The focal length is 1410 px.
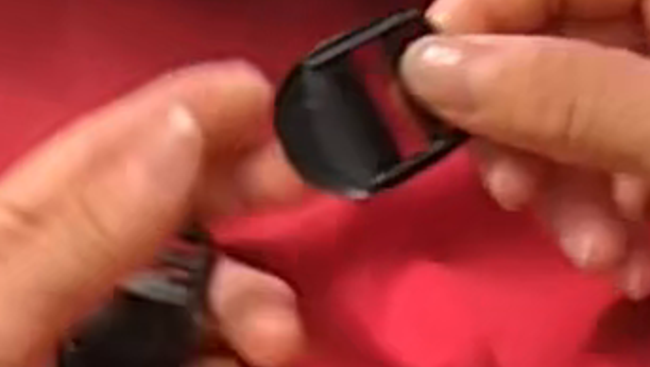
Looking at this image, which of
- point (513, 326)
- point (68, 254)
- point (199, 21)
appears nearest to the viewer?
point (68, 254)

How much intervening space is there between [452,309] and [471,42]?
9.3 cm

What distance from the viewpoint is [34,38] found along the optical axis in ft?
1.217

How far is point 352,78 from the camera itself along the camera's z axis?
0.290 metres

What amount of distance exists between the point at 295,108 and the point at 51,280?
60mm

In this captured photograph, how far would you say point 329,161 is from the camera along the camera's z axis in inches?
11.31

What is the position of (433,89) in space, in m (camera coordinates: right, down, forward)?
(0.021, -0.018, 0.282)

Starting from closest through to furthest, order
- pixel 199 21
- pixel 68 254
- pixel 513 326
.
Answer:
pixel 68 254 < pixel 513 326 < pixel 199 21

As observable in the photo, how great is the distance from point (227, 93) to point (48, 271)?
0.189 feet

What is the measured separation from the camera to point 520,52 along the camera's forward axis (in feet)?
0.911

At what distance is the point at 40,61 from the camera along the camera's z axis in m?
0.372

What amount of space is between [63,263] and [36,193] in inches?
1.51

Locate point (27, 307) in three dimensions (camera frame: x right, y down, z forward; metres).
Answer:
(-0.058, 0.024, 0.272)

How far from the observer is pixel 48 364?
28.3cm

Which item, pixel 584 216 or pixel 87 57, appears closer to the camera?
pixel 584 216

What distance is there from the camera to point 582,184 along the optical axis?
29.5cm

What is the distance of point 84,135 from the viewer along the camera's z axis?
1.013 ft

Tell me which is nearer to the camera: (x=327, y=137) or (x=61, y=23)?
(x=327, y=137)

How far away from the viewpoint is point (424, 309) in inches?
13.92

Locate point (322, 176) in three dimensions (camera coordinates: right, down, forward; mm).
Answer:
(-1, -1, 288)

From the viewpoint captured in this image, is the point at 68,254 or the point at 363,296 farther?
the point at 363,296

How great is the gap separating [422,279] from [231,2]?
9.3cm
